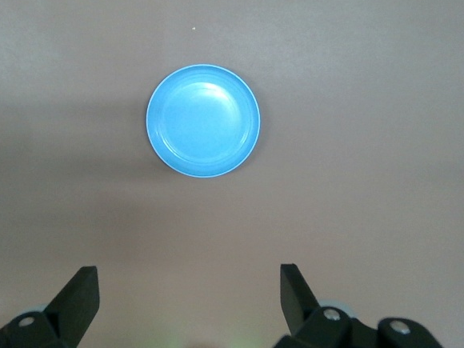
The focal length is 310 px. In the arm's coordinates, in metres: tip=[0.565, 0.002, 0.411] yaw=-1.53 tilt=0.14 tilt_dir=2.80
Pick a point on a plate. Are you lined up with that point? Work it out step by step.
Plate: pixel (203, 111)
Spot straight below the gripper: (213, 136)
Offset right in the picture: about -0.016 m
Offset up in the picture: about 0.045 m
Picture right, in the arm's axes = (cos(yaw), sin(yaw)) = (cos(-1.53), sin(-1.53)) = (0.041, -0.999)
Picture up, in the arm's axes = (-sin(yaw), cos(yaw)) = (0.999, 0.041)
Move = offset right * picture right + offset up * picture up = -0.016 * (0.041, -0.999) + 0.045 * (0.999, 0.041) = (0.044, 0.018) m
New position = tip + move = (0.565, 0.002) + (0.044, 0.018) = (0.609, 0.020) m
Length of the move = sqrt(0.044^2 + 0.018^2) = 0.048 m
Lined up (within 0.02 m)? 0.048 >= 0.02, so no
